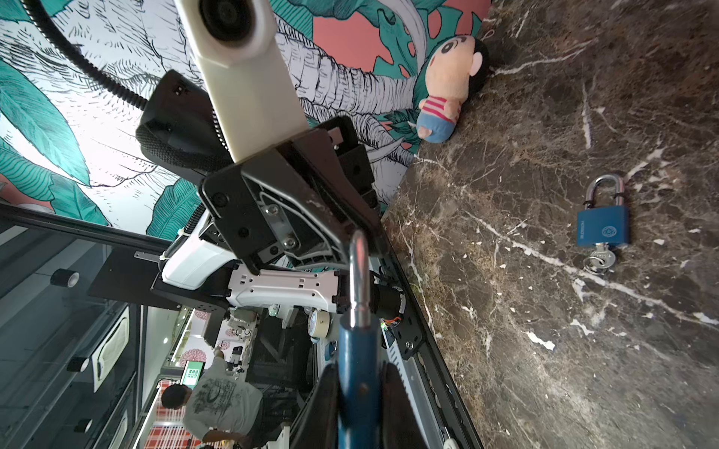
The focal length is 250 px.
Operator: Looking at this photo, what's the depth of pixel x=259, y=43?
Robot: Around 11.2 cm
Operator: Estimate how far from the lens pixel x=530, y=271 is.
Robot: Around 30.9 cm
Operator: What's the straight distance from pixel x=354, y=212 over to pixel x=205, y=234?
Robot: Around 24.8 cm
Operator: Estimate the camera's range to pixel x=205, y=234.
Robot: Around 28.2 cm
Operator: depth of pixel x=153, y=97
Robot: Around 17.1 cm
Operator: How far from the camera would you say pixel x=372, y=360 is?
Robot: Around 7.7 cm
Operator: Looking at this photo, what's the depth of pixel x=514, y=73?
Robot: Around 40.9 cm
